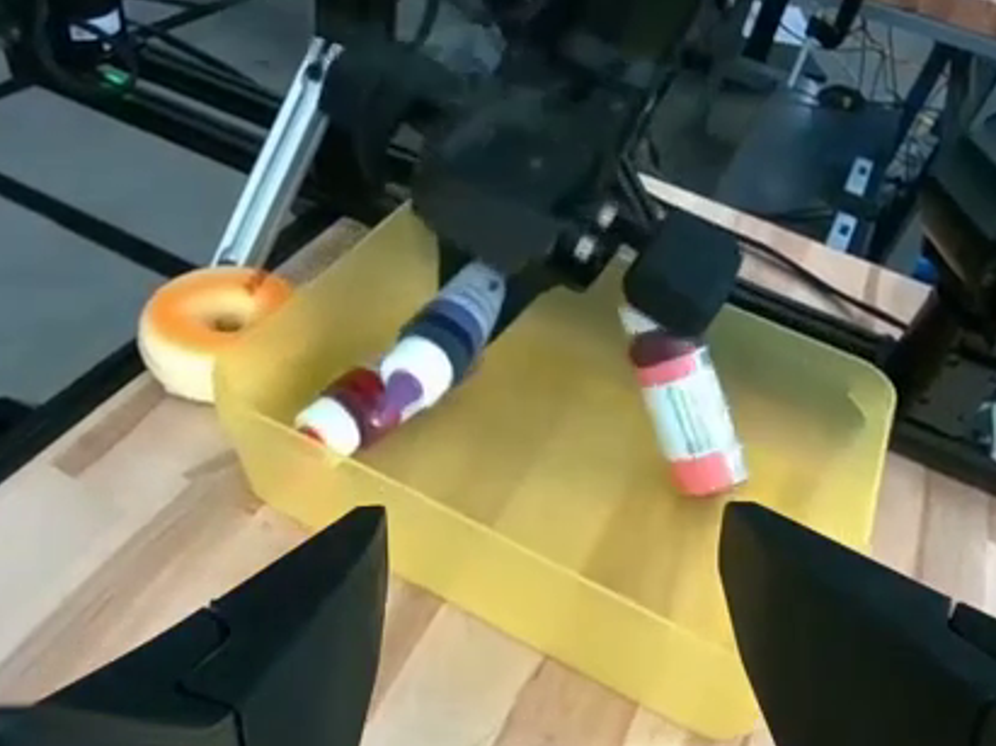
**Question:** Operator question: is the red-labelled bottle located at <684, 405> on the right of the gripper? (yes/no)
**Answer:** yes

**Question:** If we only count the gripper's forward direction, how far is the red-labelled bottle located at <684, 405> from the fingertips?
**Answer:** 233 mm

**Question:** Compared with the jaws, is the red-capped bottle located at <345, 405> on the left or the right?
**Answer:** left

